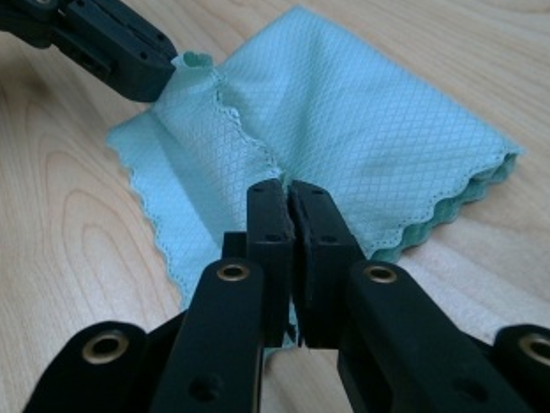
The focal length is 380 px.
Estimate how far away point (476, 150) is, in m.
0.115
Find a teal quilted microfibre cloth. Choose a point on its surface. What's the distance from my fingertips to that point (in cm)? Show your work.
Where the fingertips would meet: pixel (283, 223), depth ≈ 11.2 cm
Teal quilted microfibre cloth: pixel (307, 112), depth ≈ 14.5 cm
Forward = object depth − fingertip depth = 14.5 − 11.2 = 3.3 cm
Right of the fingertips ≈ 1.2 cm
Down from the fingertips ≈ -4.0 cm
Straight-line distance = √(forward² + right² + down²) = √(3.3² + 1.2² + (-4.0)²) = 5.3 cm
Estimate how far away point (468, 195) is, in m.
0.131
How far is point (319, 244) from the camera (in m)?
0.073
